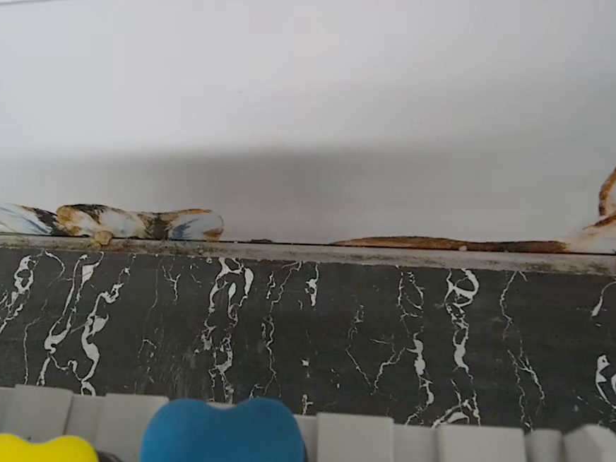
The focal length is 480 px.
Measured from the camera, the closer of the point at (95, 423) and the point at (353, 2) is the point at (95, 423).
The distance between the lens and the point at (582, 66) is 32.9 cm.
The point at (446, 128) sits 37.5 cm from the camera.
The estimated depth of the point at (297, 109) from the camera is 36.8 cm.
